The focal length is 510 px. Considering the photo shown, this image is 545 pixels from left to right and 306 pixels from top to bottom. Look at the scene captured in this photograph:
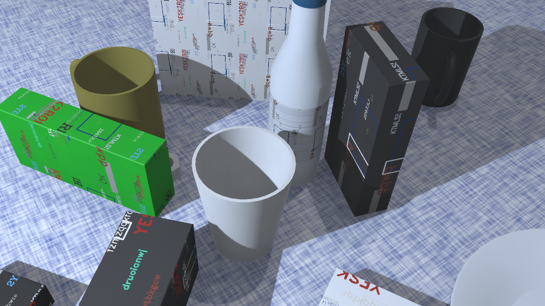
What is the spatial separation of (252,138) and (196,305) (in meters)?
0.162

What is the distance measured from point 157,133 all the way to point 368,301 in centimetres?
29.7

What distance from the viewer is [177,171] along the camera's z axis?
22.18 inches

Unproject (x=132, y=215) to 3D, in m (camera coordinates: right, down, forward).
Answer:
(-0.121, 0.054, 0.441)

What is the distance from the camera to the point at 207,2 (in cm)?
56.8

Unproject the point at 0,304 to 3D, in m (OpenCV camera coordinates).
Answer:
(-0.228, 0.127, 0.428)

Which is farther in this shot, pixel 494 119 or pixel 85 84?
pixel 494 119

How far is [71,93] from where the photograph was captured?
66.3 cm

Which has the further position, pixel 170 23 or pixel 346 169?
pixel 170 23

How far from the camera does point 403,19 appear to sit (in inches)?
32.34

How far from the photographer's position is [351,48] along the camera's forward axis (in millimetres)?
472

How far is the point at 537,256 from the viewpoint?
19.81 inches

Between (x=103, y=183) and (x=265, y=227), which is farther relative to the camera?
(x=103, y=183)

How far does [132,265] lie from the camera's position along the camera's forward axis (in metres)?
0.407

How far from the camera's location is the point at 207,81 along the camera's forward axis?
64.9cm

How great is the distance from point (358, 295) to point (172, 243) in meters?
0.169

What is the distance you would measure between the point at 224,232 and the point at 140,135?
12.8 cm
